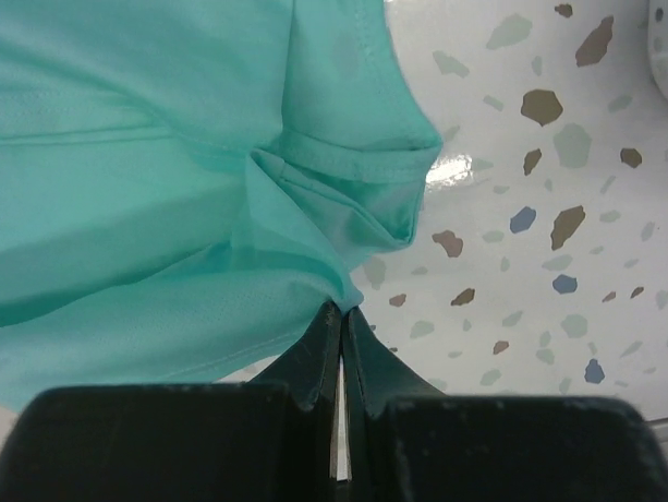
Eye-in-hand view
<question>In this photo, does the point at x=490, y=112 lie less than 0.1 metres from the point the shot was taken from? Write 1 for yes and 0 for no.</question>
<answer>0</answer>
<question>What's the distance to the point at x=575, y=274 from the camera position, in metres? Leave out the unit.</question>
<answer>0.242</answer>
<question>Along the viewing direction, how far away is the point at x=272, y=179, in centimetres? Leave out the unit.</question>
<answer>20.2</answer>
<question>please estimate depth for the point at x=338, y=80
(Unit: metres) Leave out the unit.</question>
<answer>0.196</answer>
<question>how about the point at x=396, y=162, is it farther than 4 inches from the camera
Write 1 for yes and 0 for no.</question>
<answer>1</answer>
